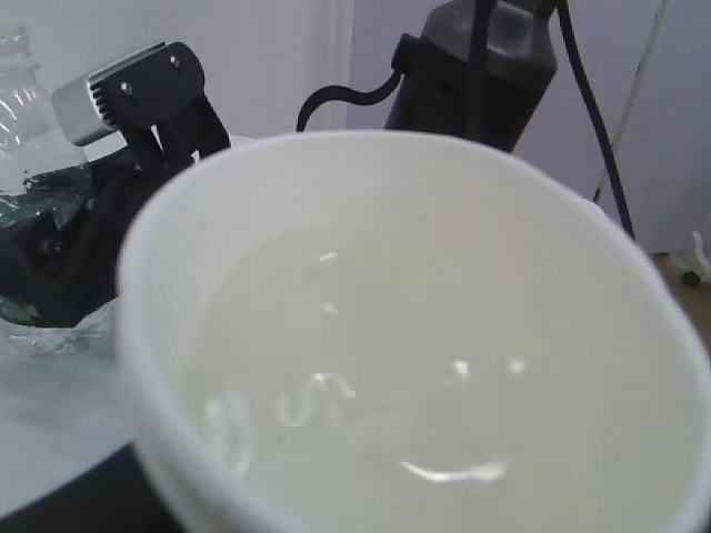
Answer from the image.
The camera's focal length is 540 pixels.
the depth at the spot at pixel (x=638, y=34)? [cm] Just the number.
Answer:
154.6
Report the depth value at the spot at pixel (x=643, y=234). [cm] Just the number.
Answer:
192.5
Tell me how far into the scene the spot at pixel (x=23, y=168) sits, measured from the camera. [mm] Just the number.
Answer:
252
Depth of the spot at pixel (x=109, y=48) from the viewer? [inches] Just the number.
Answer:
26.1
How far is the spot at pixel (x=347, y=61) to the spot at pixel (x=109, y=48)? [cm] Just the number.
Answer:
96.4
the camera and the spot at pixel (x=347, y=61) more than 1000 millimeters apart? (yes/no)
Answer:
Yes
